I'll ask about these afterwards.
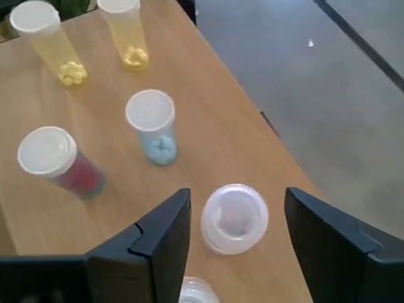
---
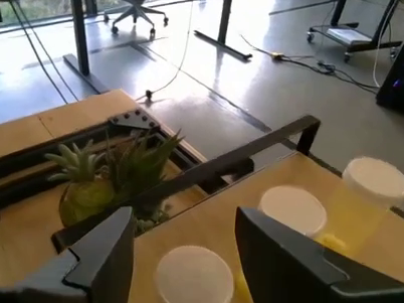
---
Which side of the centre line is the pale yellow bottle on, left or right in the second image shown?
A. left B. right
B. right
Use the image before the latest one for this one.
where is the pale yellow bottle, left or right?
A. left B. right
A. left
